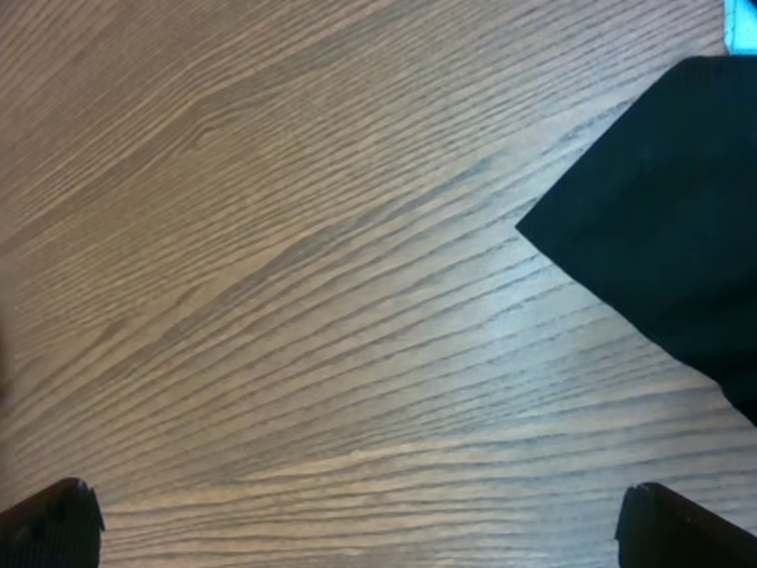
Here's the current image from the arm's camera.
Q1. How far is it, along the gripper's heading, from the fingertips to the black garment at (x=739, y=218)?
A1. 14.2 centimetres

Q2. is the black garment left of the jaws
Reply YES or NO.
A2. NO

Q3. Up or down from the gripper's aim in the wrist cam: how far to the black garment?
A3. 0.7 centimetres up

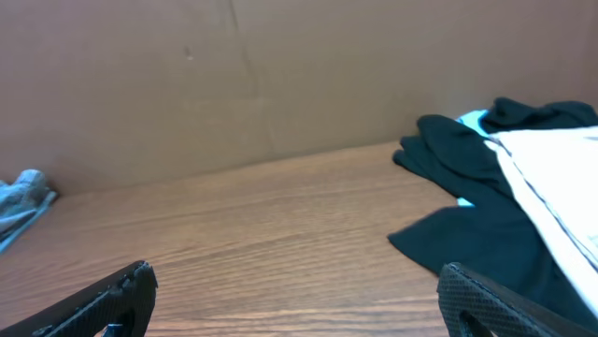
Q4. How far is it, along the gripper's heading, from the fingertips to the black garment at (x=484, y=237)?
A4. 18.9 centimetres

Q5. is the black garment at (x=484, y=237) left of the jaws
Reply YES or NO.
A5. NO

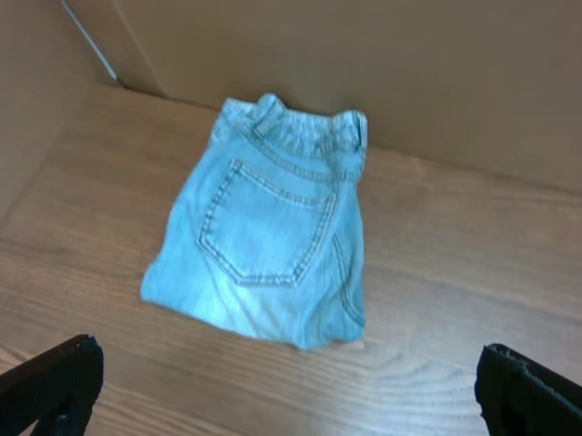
Q6. How far is it, along the gripper's heading, from the fingertips to the shorts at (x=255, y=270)?
A6. 27.0 centimetres

Q7. is the shorts left of the jaws
Reply YES or NO.
A7. YES

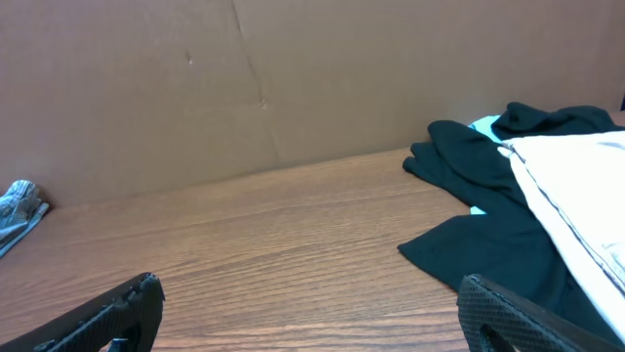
Q8. How far is it, along the gripper's heading, from the fingertips to the black garment at (x=495, y=244)?
A8. 19.4 centimetres

Q9. is the black garment at (x=495, y=244) left of the jaws
Reply YES or NO.
A9. NO

